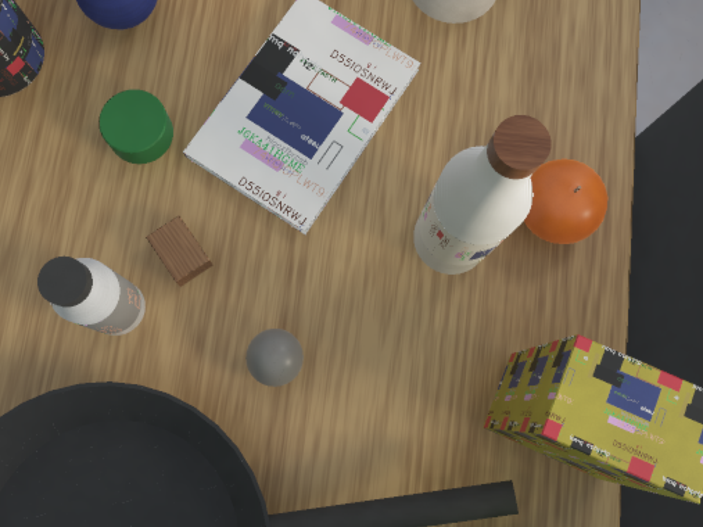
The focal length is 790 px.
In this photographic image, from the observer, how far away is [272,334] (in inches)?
22.65

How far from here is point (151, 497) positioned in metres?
0.58

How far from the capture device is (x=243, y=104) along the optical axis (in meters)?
0.63

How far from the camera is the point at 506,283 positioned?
0.63 meters

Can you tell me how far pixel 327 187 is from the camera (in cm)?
62.0

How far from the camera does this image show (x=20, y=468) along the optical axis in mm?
583

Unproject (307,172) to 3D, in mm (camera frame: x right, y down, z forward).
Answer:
(-35, -72, 622)

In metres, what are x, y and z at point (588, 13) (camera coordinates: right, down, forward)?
(0.205, -0.216, 0.671)

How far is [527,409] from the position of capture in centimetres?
49.5

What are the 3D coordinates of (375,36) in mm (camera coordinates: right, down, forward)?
(20, -188, 645)

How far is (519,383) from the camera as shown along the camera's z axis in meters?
0.55

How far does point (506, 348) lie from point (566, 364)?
164mm

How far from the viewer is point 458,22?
665 mm
